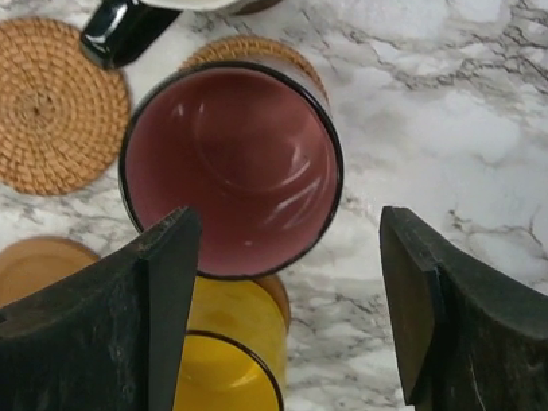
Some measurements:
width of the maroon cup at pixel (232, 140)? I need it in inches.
3.4 in.
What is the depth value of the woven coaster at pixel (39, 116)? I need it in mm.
318 mm.
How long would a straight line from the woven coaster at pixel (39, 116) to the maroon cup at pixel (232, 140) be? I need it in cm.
11.9 cm.
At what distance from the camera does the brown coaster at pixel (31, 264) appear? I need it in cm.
33.5 cm.
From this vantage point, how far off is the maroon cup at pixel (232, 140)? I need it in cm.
31.2 cm.
